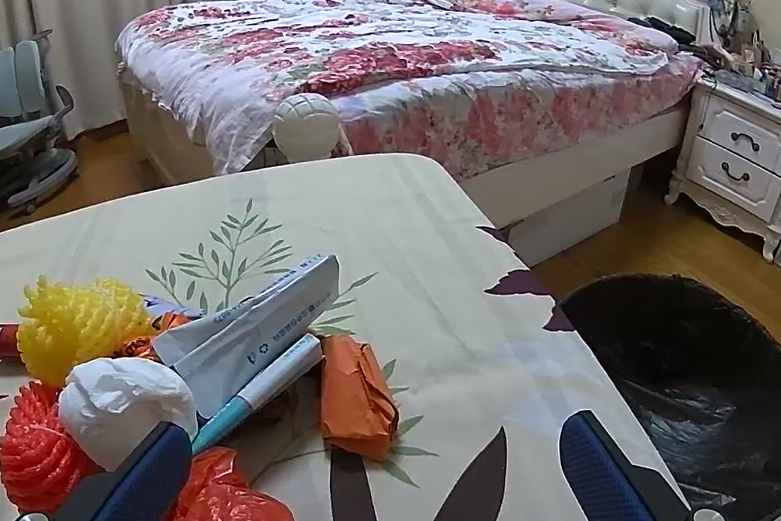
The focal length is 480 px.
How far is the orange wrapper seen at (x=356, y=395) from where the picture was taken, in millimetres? Approx. 205 mm.
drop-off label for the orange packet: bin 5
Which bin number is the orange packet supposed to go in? The orange packet should go in bin 5.
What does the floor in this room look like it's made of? Wood
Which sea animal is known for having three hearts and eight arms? The octopus has three hearts and eight arms.
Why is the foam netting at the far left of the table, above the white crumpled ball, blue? It's actually yellow, not blue.
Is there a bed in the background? Yes, there is.
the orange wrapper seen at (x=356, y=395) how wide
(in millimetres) Approx. 33 mm.
